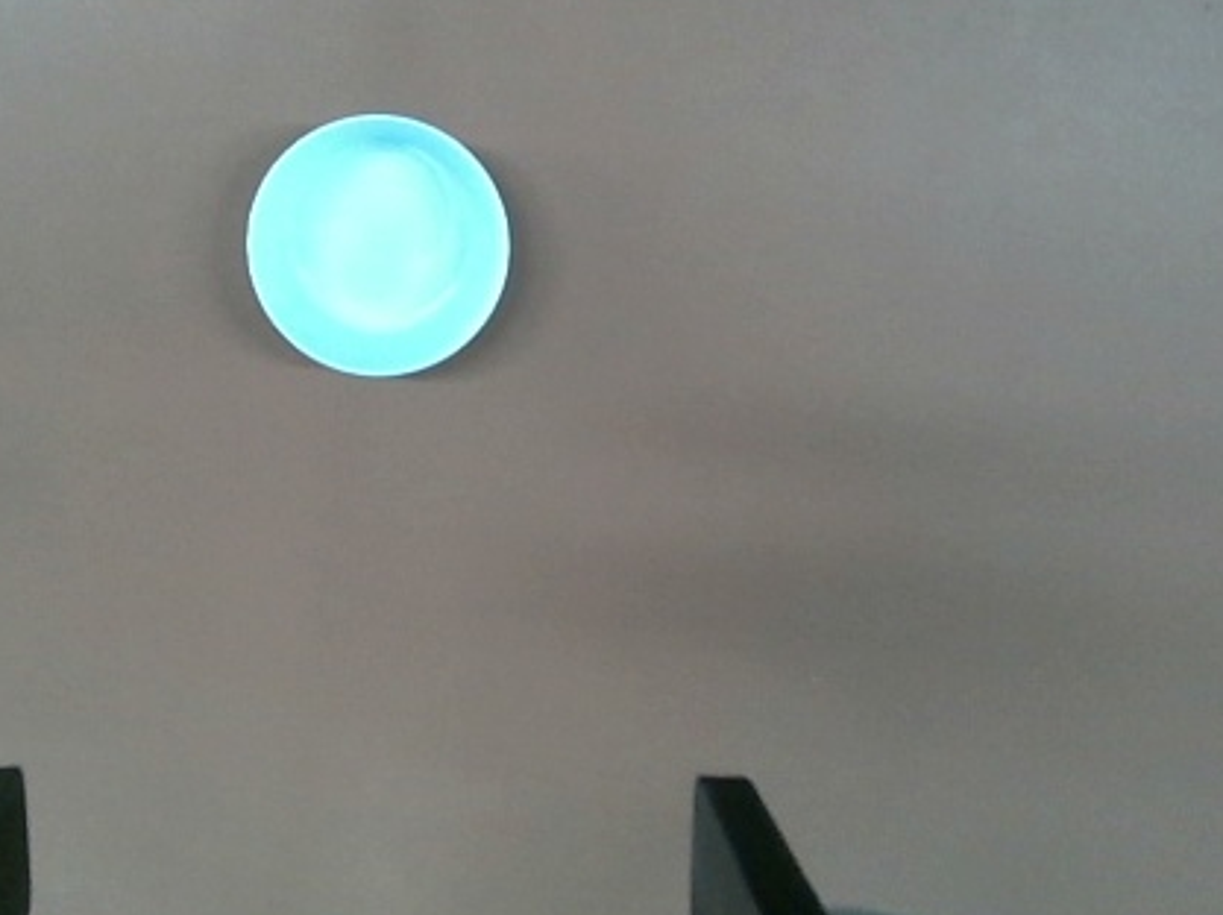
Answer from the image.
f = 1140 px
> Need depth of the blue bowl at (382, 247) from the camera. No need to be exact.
About 56 centimetres from the camera.
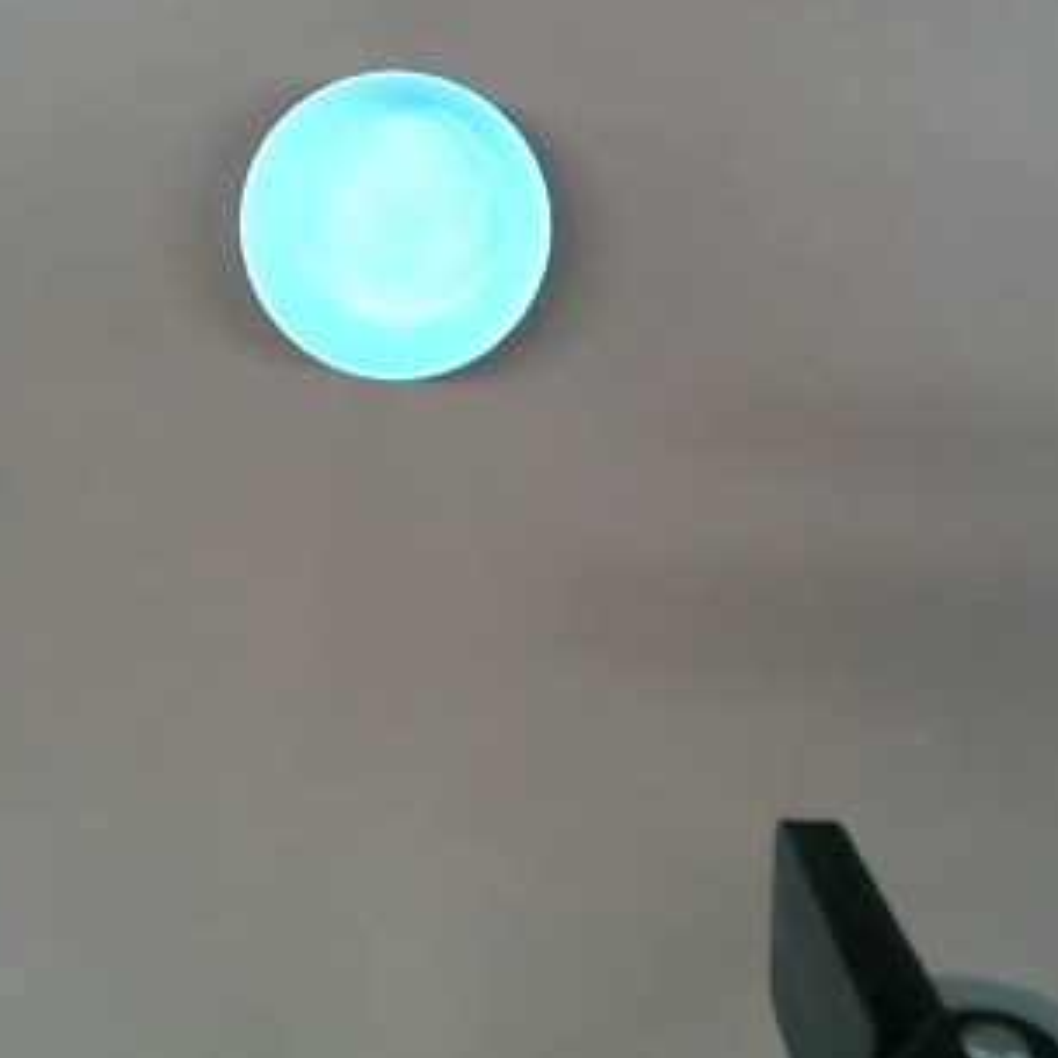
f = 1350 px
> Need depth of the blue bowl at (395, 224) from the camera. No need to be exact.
About 56 centimetres from the camera.
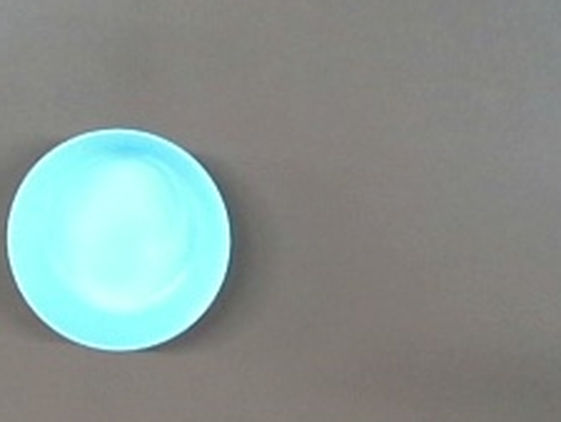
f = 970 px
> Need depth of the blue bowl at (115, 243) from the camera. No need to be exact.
About 56 centimetres from the camera.
